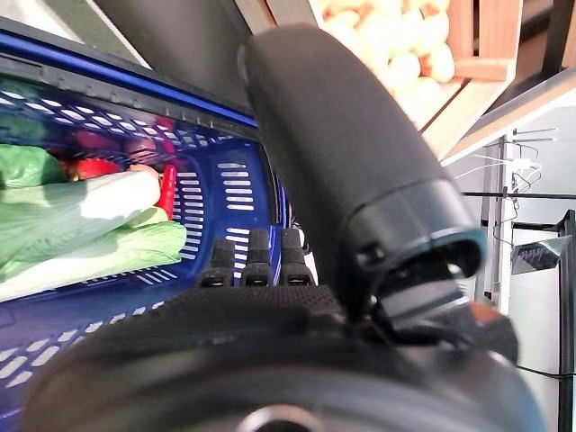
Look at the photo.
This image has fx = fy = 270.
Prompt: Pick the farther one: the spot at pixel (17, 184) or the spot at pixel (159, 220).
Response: The spot at pixel (159, 220)

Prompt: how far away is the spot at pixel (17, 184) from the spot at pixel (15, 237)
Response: 6.6 cm

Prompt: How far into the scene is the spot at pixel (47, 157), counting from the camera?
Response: 31.3 cm

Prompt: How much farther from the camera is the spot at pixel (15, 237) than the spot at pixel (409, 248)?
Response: 20.0 cm

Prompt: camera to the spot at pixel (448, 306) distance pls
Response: 5.7 cm

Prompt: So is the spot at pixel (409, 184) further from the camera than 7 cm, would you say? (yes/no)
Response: No

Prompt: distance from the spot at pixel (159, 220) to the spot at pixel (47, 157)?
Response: 15.5 cm

